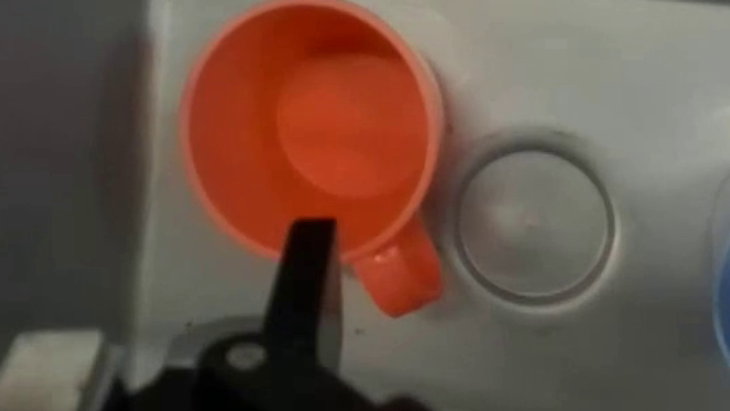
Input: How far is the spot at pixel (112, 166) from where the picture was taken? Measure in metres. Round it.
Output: 0.27 m.
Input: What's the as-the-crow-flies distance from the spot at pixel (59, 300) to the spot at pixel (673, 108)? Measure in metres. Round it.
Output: 0.16 m.
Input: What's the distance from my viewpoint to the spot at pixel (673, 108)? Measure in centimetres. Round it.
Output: 24 cm.
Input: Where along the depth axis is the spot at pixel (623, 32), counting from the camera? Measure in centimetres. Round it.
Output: 24 cm.
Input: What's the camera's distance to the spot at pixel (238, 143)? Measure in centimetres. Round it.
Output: 24 cm.
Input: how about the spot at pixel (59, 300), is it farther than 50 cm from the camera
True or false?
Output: False.
